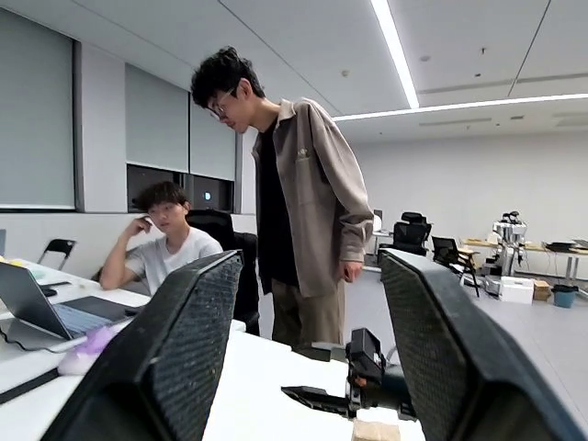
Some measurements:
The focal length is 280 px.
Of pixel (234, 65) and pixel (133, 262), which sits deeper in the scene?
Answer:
pixel (133, 262)
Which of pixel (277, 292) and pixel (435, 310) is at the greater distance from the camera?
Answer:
pixel (277, 292)
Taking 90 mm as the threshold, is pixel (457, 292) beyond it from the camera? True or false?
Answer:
false
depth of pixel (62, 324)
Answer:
about 731 mm
